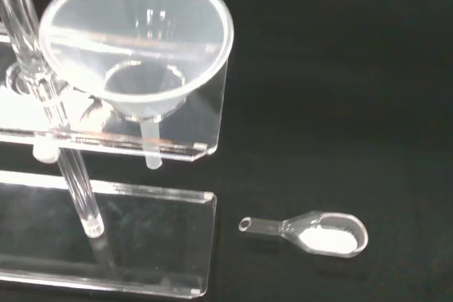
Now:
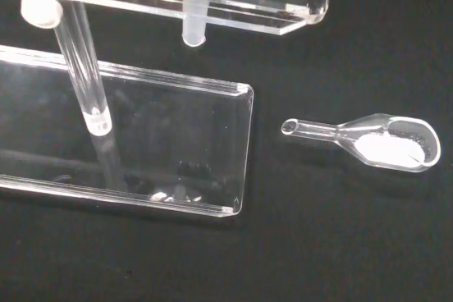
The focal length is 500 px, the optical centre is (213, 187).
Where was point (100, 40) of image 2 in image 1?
[98, 165]
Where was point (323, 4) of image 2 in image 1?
[215, 142]
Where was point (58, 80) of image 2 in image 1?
[65, 197]
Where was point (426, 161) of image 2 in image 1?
[357, 248]
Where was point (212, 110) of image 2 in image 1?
[184, 213]
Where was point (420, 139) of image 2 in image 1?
[351, 230]
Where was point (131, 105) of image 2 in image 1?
[120, 212]
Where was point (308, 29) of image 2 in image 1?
[258, 149]
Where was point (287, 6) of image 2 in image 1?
[195, 144]
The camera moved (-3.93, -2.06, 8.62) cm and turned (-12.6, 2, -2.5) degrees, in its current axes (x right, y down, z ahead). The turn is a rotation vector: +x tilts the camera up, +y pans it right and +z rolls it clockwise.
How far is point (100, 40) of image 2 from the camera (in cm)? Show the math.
In image 1: (98, 165)
Lens distortion: small
Corrected for the turn = (98, 165) rotated by (12.6, -2, 2.5) degrees = (78, 45)
Shift in x = 78 - 100 = -22 px
Pixels from centre = 78 - 213 = -135 px
Depth = (focal length × move right - pixels from centre × move ahead) / shift = (500 × (-3.93) - (-135) × 8.62) / (-22) = (-1965 - (-1163.7)) / (-22) = -801.3 / (-22) = 36.4 cm
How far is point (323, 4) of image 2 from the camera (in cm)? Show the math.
In image 1: (215, 142)
Lens distortion: small
Corrected for the turn = (215, 142) rotated by (12.6, -2, 2.5) degrees = (202, 27)
Shift in x = 202 - 323 = -121 px
Pixels from centre = 202 - 213 = -11 px
Depth = (focal length × move right - pixels from centre × move ahead) / shift = (500 × (-3.93) - (-11) × 8.62) / (-121) = (-1965 - (-94.82)) / (-121) = -1870.18 / (-121) = 15.5 cm
